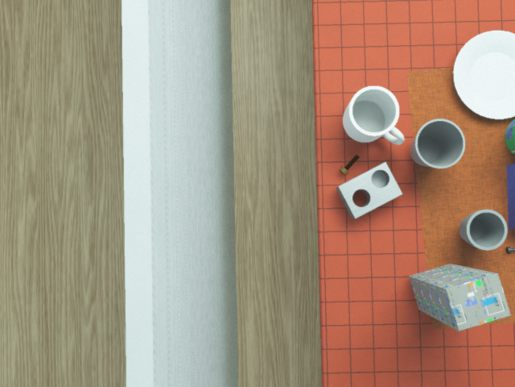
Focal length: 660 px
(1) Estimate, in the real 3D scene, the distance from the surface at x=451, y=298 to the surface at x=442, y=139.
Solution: roughly 12 inches
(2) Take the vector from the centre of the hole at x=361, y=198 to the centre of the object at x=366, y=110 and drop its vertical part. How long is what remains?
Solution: roughly 5 inches
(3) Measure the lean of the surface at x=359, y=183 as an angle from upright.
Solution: roughly 90°
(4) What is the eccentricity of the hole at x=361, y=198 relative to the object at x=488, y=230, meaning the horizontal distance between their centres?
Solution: roughly 7 inches
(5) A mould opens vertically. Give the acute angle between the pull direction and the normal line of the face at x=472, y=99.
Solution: roughly 23°
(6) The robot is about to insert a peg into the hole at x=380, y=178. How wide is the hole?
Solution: roughly 1 inch
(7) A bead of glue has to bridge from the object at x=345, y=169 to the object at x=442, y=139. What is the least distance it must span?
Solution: roughly 3 inches
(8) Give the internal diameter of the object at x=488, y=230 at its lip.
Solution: roughly 2 inches
